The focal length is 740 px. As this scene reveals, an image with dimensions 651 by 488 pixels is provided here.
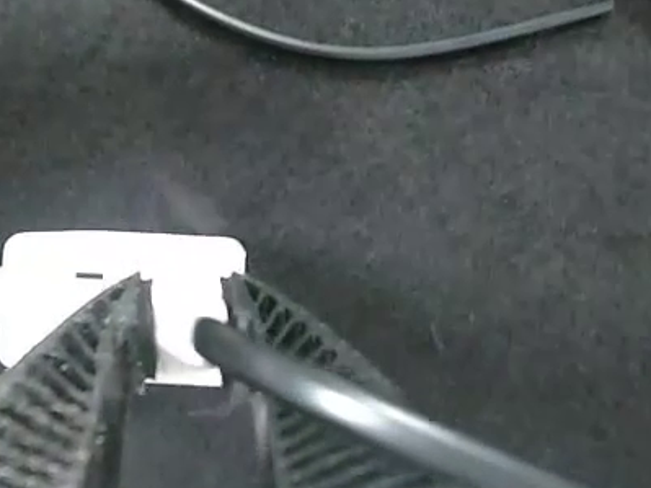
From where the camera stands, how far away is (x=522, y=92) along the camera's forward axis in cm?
16.3

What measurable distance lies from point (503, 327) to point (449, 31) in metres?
0.064

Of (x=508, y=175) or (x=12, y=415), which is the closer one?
(x=12, y=415)

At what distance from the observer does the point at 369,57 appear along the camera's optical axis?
0.160 metres

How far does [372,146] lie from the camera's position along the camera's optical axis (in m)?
0.161

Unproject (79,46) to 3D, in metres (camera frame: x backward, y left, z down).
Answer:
(-0.156, 0.054, -0.043)

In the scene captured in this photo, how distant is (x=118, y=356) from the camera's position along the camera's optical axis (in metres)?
0.106

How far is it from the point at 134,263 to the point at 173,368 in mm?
21

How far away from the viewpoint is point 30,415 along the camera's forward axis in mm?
92

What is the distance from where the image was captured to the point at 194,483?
0.159m

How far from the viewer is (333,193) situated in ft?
0.526

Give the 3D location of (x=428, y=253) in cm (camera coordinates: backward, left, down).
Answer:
(-16.2, -2.2, 0.2)

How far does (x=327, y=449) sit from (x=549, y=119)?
0.099 m

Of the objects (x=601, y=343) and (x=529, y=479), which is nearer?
(x=529, y=479)

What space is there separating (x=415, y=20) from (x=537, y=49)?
0.027 metres

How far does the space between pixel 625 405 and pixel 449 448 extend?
90mm

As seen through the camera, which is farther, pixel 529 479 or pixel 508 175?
pixel 508 175

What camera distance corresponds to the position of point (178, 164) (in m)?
0.158

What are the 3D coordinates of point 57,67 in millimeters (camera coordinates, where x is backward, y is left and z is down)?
(-155, 58, -39)

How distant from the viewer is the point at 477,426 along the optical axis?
163mm
